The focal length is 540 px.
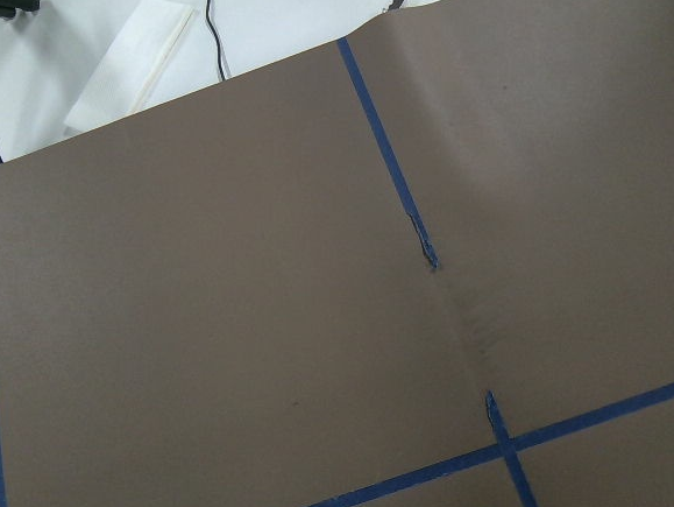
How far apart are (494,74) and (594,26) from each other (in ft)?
0.334

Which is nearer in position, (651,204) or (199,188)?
(651,204)

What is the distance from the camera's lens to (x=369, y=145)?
0.498 m

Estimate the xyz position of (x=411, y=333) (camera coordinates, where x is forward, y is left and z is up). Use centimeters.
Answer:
(44.0, -6.0, -6.5)

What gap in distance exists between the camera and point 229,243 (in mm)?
488

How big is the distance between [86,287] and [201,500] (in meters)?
0.218

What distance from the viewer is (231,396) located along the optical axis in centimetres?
44.5

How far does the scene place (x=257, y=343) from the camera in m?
0.456

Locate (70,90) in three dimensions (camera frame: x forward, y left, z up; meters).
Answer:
(0.705, 0.348, 0.213)

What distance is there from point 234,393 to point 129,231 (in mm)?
185

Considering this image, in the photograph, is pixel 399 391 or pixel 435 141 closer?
pixel 399 391

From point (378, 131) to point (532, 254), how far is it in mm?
175

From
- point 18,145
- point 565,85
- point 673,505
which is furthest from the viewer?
point 18,145

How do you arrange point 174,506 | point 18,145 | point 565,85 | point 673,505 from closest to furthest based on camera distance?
point 673,505 < point 174,506 < point 565,85 < point 18,145

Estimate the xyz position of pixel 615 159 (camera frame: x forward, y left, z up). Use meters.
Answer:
(0.461, -0.235, 0.080)

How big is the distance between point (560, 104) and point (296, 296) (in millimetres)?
288

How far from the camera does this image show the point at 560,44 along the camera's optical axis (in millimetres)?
501

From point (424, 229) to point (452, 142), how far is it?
0.085m

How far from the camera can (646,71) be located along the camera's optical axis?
18.92 inches

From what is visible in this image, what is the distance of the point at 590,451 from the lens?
394 mm

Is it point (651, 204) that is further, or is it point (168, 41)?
point (168, 41)

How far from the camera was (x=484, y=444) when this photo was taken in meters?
0.406

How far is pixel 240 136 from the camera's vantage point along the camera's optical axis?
52.1cm
